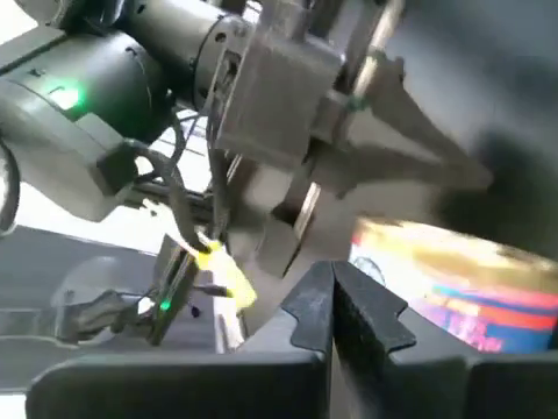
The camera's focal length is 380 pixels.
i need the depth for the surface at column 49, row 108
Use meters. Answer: 0.146 m
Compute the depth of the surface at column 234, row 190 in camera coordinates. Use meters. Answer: 0.527 m
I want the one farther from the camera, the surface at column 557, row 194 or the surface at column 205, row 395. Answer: the surface at column 557, row 194
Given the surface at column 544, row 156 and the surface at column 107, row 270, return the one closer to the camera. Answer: the surface at column 544, row 156
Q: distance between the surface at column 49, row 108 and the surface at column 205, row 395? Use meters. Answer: 0.148 m
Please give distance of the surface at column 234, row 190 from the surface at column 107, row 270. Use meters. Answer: 1.661 m
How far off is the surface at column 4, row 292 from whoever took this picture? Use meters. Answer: 1.843 m
